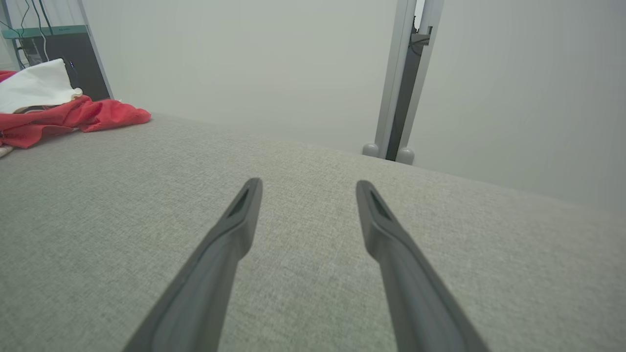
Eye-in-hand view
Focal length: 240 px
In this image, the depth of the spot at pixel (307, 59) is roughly 57.8 cm.
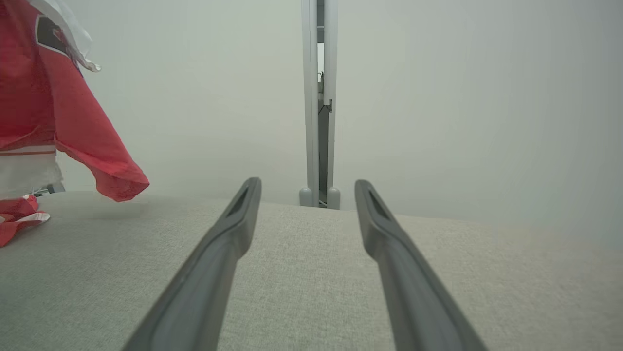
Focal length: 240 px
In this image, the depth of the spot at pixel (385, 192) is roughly 71.2 cm.
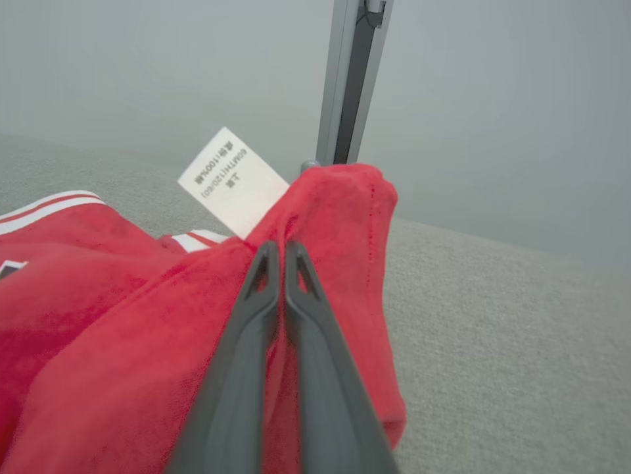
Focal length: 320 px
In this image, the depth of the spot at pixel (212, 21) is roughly 53.6 cm.
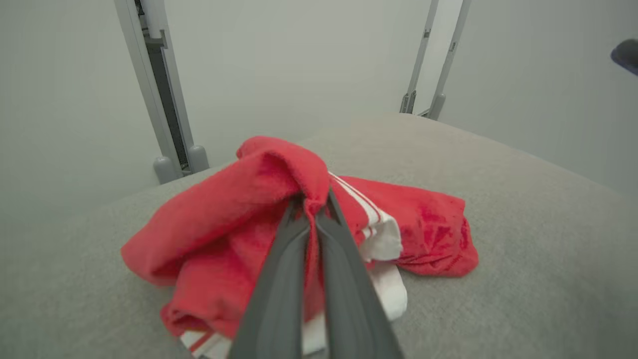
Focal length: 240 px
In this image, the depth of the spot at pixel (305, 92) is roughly 77.7 cm.
